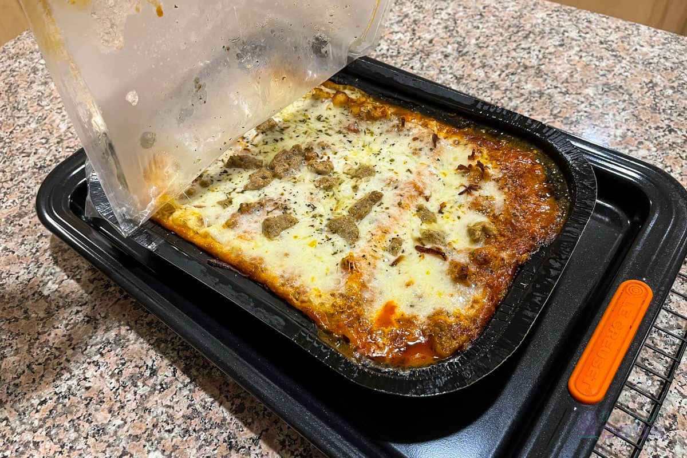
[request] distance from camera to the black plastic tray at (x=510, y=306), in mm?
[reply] That's 404 mm.
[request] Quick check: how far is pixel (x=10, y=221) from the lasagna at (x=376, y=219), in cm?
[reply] Close to 27.8 cm.
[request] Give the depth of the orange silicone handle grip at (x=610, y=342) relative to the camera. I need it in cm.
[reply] Roughly 40.1 cm.
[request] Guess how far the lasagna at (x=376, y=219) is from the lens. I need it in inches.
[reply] About 18.0 in.
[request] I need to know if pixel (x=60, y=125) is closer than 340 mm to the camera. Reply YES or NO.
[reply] NO.
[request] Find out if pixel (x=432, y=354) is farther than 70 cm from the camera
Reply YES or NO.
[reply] NO.
